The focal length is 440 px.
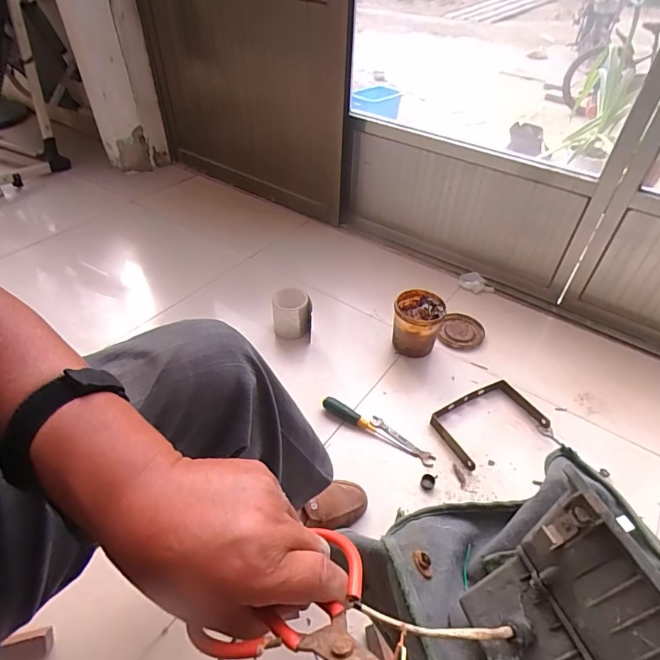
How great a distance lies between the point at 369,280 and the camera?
144.4 cm

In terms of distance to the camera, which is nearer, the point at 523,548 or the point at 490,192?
the point at 523,548

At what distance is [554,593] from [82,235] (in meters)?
2.089

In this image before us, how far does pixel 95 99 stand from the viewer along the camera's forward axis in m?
2.036

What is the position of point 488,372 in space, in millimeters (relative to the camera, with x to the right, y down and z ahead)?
(383, 102, 1072)

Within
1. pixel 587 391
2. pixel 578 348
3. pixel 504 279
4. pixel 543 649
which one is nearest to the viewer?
pixel 543 649

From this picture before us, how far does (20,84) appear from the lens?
2059mm

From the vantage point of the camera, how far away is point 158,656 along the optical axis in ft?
2.203

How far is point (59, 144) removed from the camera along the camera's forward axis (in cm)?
223.6

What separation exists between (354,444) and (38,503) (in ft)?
2.099

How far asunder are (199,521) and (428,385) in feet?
2.830

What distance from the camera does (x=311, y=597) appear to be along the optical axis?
238 mm

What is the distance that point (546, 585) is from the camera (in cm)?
37.7

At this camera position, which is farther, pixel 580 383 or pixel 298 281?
pixel 298 281

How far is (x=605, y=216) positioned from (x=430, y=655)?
101.3 centimetres

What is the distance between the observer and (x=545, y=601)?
0.376m

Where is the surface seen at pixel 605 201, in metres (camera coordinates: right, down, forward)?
(0.635, -0.296, 1.019)

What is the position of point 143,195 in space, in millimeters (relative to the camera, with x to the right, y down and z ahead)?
(-772, -556, 1828)

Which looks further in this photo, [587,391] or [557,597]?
[587,391]

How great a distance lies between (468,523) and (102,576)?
61.1 centimetres

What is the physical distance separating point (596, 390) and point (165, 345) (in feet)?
3.245

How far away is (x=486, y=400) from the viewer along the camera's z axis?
1010 mm

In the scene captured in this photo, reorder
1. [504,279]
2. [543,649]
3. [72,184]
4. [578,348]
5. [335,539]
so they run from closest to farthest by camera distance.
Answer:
[335,539], [543,649], [578,348], [504,279], [72,184]
